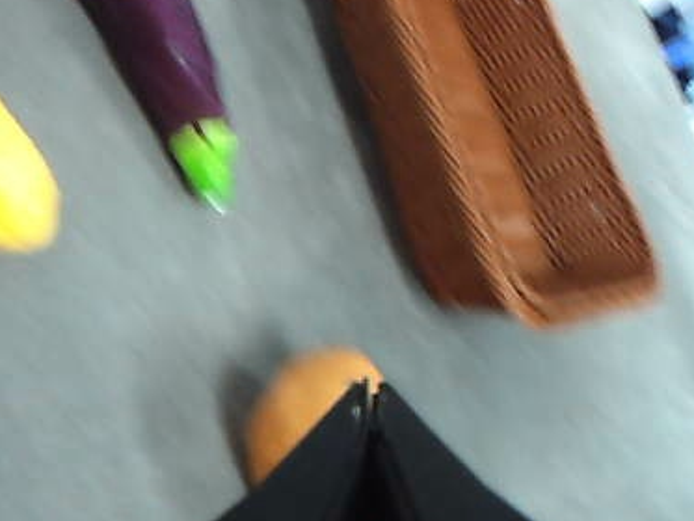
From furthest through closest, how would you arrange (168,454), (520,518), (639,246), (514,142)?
(514,142), (639,246), (168,454), (520,518)

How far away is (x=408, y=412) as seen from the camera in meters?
0.118

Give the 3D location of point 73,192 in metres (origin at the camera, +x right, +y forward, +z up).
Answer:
(-0.099, 0.310, 0.025)

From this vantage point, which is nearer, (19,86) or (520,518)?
(520,518)

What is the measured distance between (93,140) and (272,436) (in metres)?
0.133

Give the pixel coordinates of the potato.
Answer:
(302, 417)

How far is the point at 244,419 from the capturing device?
32.7 centimetres

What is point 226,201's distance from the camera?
365 mm

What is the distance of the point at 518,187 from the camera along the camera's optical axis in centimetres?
54.3

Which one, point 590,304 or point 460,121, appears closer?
point 590,304

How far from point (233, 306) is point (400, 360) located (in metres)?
0.101

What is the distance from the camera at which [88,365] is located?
0.288 meters

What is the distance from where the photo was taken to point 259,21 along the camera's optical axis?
431mm

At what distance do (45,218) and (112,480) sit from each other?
87 millimetres

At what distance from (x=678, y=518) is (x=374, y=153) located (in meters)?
0.324

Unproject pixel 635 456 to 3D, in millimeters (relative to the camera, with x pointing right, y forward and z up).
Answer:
(188, 550, -128)

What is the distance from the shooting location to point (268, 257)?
1.216ft

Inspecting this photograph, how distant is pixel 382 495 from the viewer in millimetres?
106
